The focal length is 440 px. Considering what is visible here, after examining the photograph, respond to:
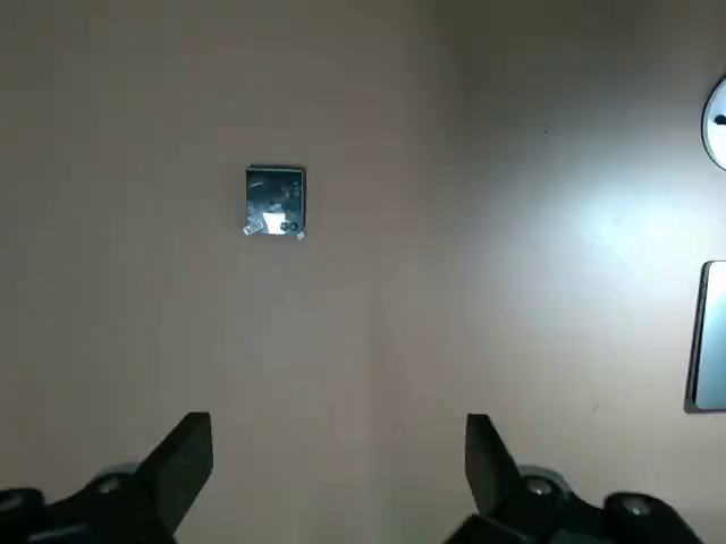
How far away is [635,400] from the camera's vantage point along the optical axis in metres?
0.635

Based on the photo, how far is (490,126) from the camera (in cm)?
56.0

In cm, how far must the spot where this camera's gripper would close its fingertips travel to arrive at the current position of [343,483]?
56.7

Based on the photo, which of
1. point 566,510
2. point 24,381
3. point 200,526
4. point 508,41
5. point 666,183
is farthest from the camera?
point 200,526

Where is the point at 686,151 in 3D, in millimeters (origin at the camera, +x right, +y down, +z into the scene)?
(419, -166, 567)

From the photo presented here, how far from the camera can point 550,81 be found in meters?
0.549

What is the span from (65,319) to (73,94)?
0.299 meters

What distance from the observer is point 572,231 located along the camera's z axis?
0.587 meters

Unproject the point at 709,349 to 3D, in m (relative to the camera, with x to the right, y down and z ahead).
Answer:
(0.486, 0.101, 0.616)

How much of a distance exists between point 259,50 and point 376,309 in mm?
363

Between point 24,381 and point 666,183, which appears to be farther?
point 24,381

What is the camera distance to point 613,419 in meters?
0.640

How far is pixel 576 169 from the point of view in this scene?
1.873ft

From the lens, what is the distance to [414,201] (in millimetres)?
578

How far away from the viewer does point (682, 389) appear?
24.86 inches

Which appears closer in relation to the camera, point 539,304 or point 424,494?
point 539,304

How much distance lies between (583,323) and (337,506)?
0.452 meters

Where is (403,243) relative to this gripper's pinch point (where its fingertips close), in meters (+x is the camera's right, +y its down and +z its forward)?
(0.059, -0.098, 0.433)

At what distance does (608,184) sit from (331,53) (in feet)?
1.293

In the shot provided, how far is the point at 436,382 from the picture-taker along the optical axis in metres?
0.628

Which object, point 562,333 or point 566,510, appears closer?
point 566,510

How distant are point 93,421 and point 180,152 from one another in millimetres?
411

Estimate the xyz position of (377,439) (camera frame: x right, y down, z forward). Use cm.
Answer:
(1.8, 23.7, 64.5)

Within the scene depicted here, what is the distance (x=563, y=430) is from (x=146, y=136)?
70.5 cm

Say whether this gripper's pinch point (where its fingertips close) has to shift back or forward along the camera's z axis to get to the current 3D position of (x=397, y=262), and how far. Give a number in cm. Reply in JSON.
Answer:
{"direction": "forward", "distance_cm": 43.8}

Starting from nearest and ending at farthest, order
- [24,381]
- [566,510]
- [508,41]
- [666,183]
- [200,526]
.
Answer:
[566,510] → [508,41] → [666,183] → [24,381] → [200,526]

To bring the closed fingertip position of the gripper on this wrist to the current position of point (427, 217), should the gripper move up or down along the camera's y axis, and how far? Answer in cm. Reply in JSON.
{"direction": "up", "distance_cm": 13.2}
